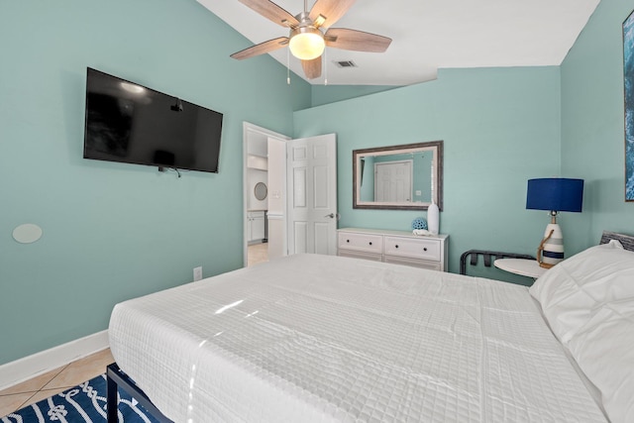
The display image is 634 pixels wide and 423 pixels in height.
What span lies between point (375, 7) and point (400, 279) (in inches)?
87.3

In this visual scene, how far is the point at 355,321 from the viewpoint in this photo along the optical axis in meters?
1.15

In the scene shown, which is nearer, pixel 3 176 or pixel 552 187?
pixel 3 176

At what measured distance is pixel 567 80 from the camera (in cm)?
250

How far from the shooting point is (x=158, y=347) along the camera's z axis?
3.46 ft

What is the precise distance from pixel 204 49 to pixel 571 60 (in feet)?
11.4

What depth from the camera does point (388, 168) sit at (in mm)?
3607

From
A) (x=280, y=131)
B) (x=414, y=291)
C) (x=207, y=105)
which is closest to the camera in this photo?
(x=414, y=291)

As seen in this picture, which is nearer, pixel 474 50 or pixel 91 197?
pixel 91 197

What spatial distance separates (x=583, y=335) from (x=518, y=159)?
2.57 metres

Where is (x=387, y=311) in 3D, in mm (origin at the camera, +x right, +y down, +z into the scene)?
(322, 455, 1243)

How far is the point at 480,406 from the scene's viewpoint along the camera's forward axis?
67 cm

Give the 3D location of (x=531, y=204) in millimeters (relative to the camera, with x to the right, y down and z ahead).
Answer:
(1701, -55, 2168)

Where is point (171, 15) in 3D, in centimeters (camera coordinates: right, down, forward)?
(-136, -184, 257)

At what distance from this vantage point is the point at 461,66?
3.09 meters

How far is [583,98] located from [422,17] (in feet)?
4.70

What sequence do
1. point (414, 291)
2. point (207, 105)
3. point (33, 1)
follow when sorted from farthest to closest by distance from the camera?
point (207, 105)
point (33, 1)
point (414, 291)

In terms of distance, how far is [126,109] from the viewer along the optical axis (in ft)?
6.95

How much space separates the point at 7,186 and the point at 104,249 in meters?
0.69

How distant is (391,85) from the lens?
4020mm

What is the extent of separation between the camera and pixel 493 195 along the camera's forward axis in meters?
2.99

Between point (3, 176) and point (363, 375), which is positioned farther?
point (3, 176)

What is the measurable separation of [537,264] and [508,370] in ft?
6.59
